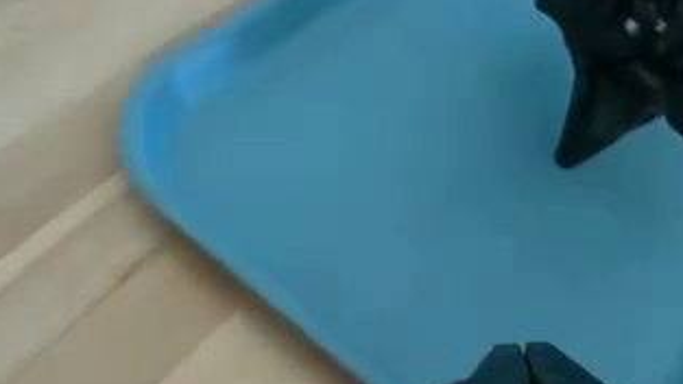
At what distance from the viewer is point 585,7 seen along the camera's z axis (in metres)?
0.367

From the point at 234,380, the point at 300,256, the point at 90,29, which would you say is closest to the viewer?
the point at 234,380

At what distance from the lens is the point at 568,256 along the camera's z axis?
408mm

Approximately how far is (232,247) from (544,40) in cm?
27.8

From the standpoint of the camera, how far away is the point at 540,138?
452 millimetres

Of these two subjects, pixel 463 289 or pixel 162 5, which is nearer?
pixel 463 289

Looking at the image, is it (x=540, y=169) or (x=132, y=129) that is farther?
(x=540, y=169)

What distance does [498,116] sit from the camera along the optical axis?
454 mm

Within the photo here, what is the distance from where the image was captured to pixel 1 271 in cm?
34.8

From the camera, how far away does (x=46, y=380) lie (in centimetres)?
32.6

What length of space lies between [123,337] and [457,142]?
22.0 cm

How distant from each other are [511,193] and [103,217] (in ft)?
0.745

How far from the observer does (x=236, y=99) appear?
1.381ft

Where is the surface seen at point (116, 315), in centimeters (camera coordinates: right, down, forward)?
(-10.4, 5.9, 34.6)

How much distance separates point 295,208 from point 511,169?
139 millimetres

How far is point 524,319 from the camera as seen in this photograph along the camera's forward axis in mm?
382

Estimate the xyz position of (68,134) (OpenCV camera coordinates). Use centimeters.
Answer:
(-13.8, -2.9, 39.2)

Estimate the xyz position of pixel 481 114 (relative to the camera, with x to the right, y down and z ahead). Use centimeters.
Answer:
(9.1, -5.0, 45.3)

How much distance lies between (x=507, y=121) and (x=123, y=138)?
0.229 m

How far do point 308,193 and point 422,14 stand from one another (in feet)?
0.553

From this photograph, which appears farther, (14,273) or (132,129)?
(132,129)

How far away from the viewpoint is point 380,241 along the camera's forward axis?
392 millimetres

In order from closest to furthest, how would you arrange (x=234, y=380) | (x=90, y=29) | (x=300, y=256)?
(x=234, y=380) → (x=300, y=256) → (x=90, y=29)
